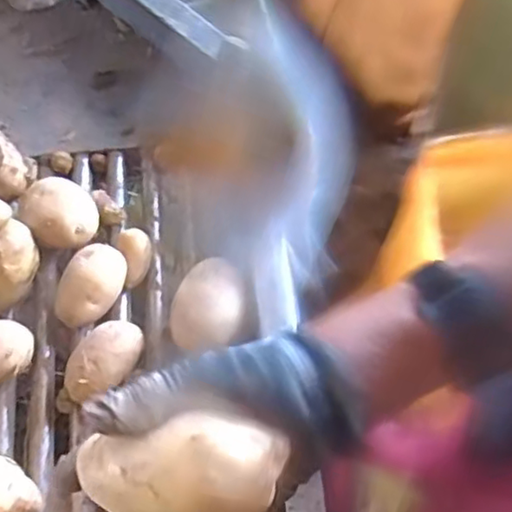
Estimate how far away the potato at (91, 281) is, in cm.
50.4
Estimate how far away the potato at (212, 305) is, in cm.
49.3
